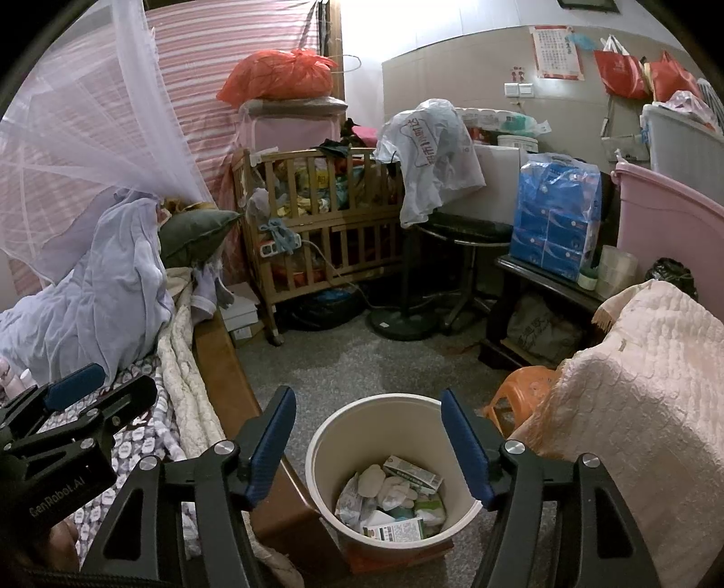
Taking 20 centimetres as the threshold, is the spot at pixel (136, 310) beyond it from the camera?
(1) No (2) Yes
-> (2) Yes
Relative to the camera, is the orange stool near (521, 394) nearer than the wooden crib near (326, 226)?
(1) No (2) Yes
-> (2) Yes
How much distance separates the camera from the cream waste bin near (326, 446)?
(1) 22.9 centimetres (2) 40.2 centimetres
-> (2) 40.2 centimetres
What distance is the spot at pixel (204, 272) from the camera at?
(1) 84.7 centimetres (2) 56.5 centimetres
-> (2) 56.5 centimetres
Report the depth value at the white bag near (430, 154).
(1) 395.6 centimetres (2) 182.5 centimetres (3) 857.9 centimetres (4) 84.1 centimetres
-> (4) 84.1 centimetres
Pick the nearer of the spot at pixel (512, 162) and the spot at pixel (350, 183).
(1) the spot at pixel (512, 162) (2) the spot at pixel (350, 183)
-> (1) the spot at pixel (512, 162)
